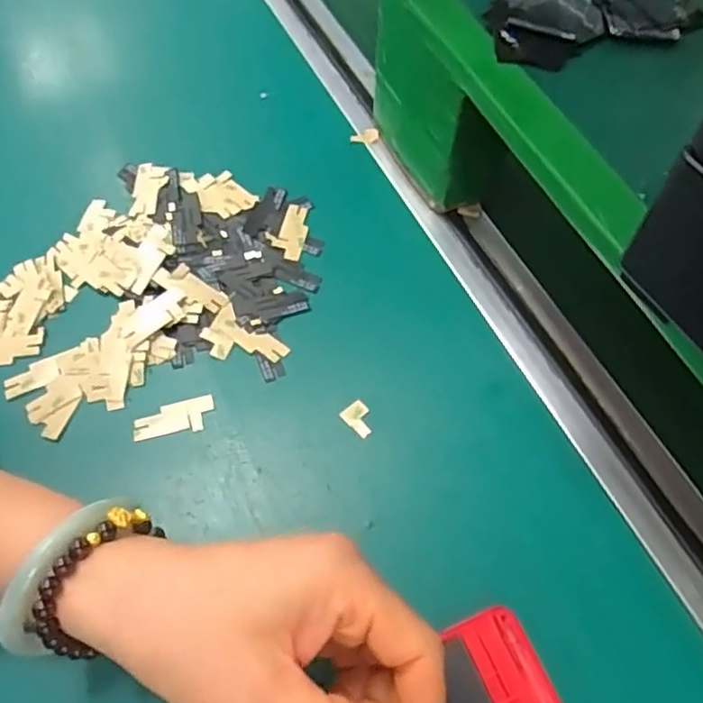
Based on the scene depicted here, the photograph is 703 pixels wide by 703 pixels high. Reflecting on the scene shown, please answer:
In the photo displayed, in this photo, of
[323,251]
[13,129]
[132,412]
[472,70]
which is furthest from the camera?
[13,129]

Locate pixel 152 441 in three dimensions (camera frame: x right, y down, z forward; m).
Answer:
(-0.099, 0.045, 0.314)

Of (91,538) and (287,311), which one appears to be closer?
(91,538)

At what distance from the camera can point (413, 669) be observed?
0.193m

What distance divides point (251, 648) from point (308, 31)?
44.8 cm

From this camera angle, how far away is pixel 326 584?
7.59 inches

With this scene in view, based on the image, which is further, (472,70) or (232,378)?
(232,378)

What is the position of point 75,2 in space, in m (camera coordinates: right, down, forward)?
(-0.330, -0.417, 0.753)

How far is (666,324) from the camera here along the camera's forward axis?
0.221 m

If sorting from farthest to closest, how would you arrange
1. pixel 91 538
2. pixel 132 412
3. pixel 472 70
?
1. pixel 132 412
2. pixel 472 70
3. pixel 91 538

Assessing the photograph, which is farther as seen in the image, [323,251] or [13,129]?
[13,129]

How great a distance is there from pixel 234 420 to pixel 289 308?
6.9 centimetres

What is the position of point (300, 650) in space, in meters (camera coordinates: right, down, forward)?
(-0.016, 0.092, 0.194)

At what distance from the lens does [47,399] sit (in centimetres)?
32.1

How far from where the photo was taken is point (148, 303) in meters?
0.341

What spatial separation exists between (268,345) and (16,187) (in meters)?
0.917

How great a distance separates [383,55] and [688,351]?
245mm

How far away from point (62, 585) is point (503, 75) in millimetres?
273

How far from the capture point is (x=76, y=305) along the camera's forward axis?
35.2cm

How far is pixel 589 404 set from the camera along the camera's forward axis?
0.328 metres

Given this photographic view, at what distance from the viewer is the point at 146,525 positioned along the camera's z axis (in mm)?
232

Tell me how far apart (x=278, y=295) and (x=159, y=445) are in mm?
103

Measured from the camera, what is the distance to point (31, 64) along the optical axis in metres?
0.859
